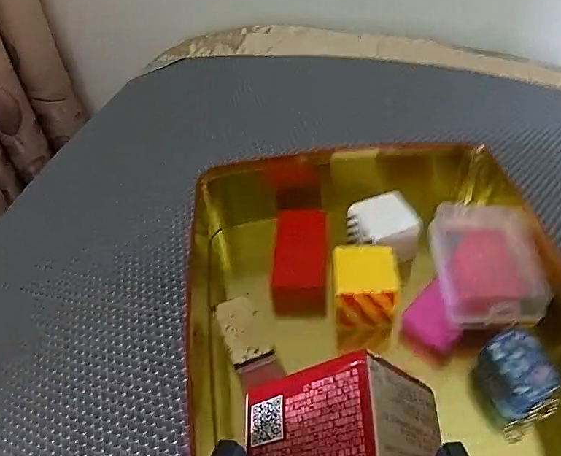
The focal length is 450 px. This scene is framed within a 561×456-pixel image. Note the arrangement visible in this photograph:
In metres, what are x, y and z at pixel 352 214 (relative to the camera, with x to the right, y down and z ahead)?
(0.041, -0.008, 0.253)

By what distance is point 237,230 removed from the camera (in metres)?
0.295

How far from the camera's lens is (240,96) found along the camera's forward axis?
0.453 meters

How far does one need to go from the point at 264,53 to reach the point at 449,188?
349mm

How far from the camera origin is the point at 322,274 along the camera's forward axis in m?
0.246

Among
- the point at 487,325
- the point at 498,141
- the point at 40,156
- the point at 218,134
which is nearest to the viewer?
the point at 487,325

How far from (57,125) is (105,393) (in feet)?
2.209

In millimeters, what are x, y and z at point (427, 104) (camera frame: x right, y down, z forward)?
(136, -124, 407)

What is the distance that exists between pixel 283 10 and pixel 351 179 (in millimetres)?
403

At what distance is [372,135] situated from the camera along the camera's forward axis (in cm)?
37.4

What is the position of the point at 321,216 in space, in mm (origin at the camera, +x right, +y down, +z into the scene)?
(25, -7, 277)

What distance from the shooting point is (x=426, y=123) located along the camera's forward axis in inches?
15.03

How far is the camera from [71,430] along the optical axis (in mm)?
216

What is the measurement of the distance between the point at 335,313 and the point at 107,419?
0.458ft

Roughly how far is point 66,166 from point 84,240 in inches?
5.14

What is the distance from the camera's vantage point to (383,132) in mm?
376

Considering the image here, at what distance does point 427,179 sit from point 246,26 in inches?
17.31

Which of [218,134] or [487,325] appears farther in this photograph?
[218,134]

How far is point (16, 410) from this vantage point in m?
0.229

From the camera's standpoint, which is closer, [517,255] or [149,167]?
[517,255]

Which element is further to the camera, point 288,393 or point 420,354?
point 420,354

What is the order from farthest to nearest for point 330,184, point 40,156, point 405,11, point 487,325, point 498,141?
1. point 40,156
2. point 405,11
3. point 498,141
4. point 330,184
5. point 487,325

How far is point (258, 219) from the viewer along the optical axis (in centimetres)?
29.8
